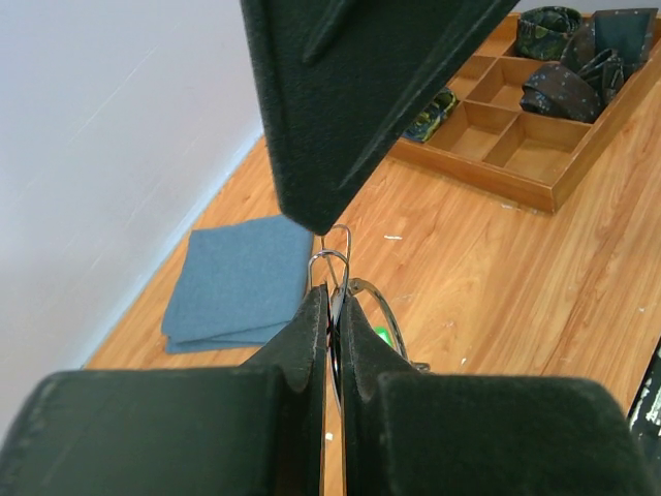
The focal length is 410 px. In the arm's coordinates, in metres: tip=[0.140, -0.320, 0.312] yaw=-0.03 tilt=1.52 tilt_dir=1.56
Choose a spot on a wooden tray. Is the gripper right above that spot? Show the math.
Wooden tray: at (531, 159)
Spot straight below the gripper: (486, 451)
Gap right in the image ≈ 0.119 m
Gap up in the image ≈ 0.315 m
Image right, in the arm's axes = (cos(yaw), sin(yaw)) = (cos(-0.03), sin(-0.03)) = (1.000, -0.030)
Image up, in the arm's axes = (-sin(yaw), cos(yaw)) = (0.030, 1.000)
Move = gap right × image right + gap up × image up = 0.119 × (1.000, -0.030) + 0.315 × (0.030, 1.000) = (0.128, 0.311) m
New position = tip + move = (0.140, -0.320) + (0.128, 0.311) = (0.268, -0.009) m
Length of the move = √(0.128² + 0.311²) = 0.336 m
Lined up (within 0.02 m)? 0.336 ≥ 0.02, so no
